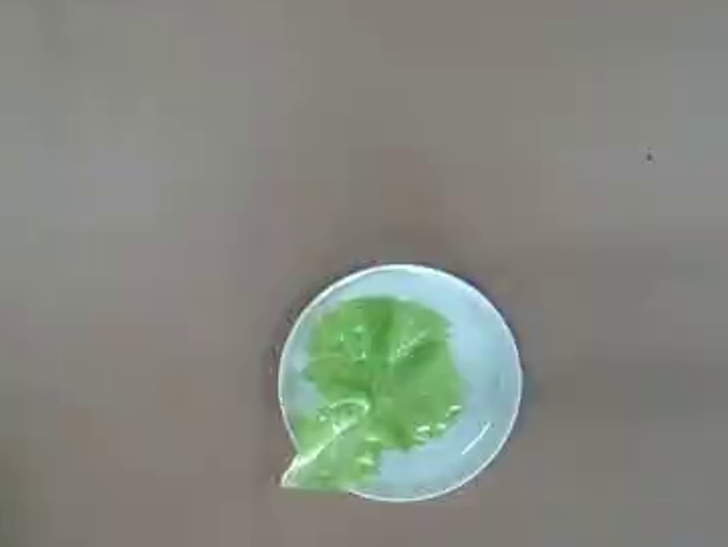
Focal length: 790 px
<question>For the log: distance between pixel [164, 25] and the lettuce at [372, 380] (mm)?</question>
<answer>312 mm</answer>
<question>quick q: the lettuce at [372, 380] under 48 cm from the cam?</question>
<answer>no</answer>
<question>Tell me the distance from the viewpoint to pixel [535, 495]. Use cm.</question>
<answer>63 cm</answer>
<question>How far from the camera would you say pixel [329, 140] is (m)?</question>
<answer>0.60 m</answer>
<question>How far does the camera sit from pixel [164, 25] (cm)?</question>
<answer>59 cm</answer>
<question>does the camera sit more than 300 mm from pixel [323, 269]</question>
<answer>yes</answer>
